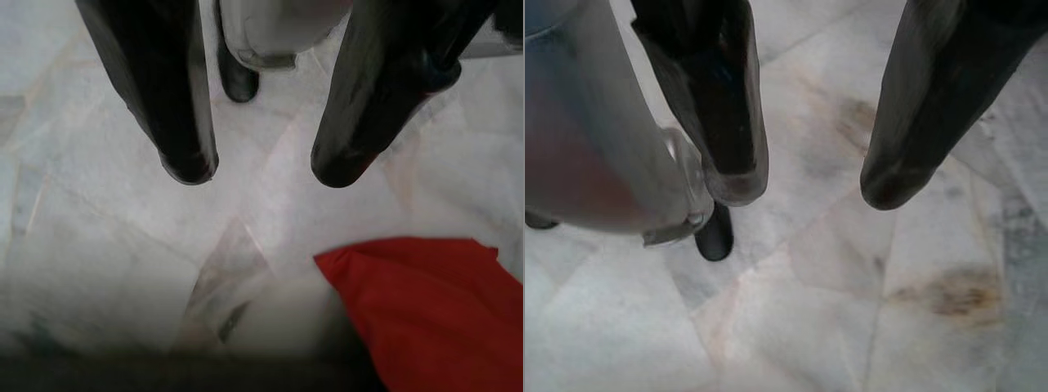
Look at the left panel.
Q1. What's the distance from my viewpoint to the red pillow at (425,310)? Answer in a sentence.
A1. The picture puts the red pillow at (425,310) at a depth of 44.6 cm.

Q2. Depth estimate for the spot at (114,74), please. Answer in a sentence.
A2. Seen from the camera, the spot at (114,74) lies at a depth of 6.0 cm.

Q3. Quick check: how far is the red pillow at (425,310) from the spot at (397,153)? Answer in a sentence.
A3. The direct distance between the red pillow at (425,310) and the spot at (397,153) works out to 32.3 cm.

